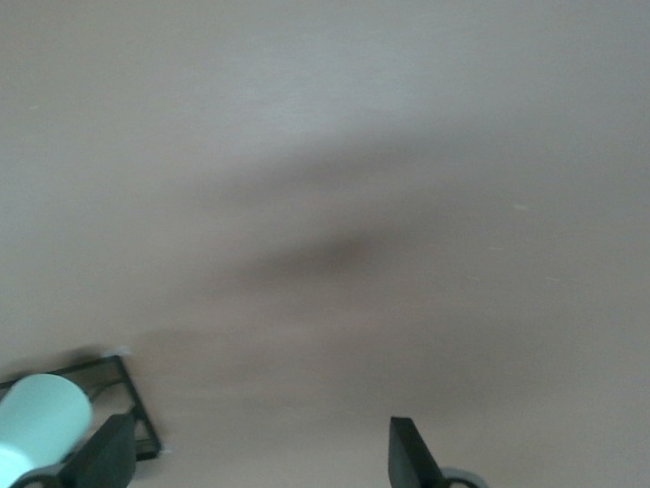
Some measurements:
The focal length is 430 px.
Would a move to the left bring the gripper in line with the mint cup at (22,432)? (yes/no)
Yes
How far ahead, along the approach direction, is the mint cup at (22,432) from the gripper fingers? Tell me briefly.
Around 156 mm forward.
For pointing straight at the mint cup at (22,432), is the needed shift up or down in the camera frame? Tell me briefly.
In the picture, down.
